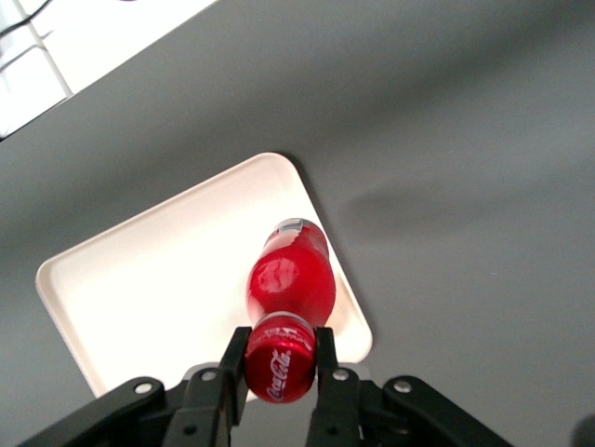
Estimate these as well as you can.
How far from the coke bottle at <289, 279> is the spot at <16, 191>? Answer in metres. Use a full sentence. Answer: The 3D distance between the spot at <16, 191> and the coke bottle at <289, 279> comes to 0.442 meters.
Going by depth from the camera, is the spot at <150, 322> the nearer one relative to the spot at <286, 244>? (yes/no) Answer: no
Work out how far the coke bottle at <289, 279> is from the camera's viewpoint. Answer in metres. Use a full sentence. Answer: Measured from the camera, the coke bottle at <289, 279> is 0.166 meters away.
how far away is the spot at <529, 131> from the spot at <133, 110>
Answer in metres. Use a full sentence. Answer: The estimated distance from the spot at <529, 131> to the spot at <133, 110> is 0.423 meters.
